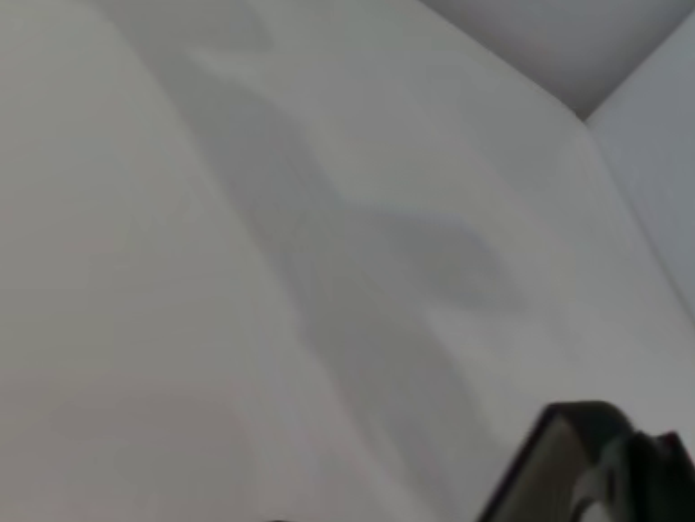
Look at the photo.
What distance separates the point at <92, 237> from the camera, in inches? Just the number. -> 11.5
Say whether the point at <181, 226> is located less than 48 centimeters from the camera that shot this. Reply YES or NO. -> YES
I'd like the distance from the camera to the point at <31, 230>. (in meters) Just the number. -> 0.277
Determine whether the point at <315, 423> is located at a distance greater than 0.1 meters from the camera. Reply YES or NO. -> YES
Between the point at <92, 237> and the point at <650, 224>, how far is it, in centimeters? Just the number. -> 40.8
